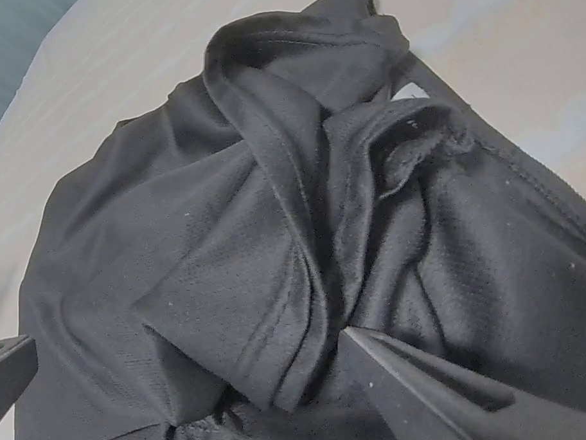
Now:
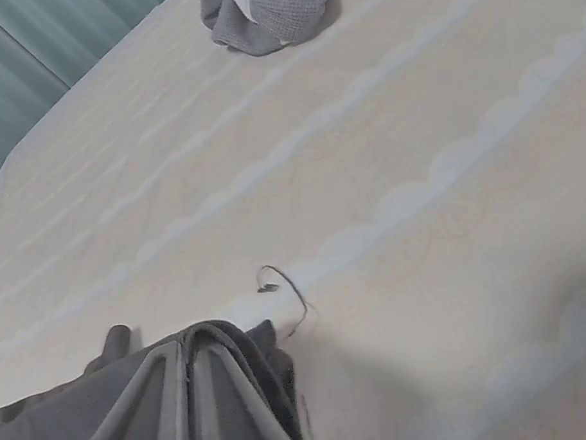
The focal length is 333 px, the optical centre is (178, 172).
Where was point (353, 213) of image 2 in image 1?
out of view
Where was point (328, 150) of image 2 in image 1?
out of view
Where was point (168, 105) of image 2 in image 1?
out of view
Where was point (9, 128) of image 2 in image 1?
[41, 18]
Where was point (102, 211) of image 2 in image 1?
[186, 6]
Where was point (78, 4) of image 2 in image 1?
out of view
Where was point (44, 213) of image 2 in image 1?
[115, 39]
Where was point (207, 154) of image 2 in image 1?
out of view
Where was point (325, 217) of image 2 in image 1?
out of view
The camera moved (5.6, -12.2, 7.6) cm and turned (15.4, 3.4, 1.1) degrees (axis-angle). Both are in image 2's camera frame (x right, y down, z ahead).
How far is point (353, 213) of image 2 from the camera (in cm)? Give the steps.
Match in image 1: out of view, so can't triangulate
Estimated depth ≈ 13.4 cm
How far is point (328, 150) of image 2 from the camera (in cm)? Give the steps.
Match in image 1: out of view, so can't triangulate
Estimated depth ≈ 16.6 cm
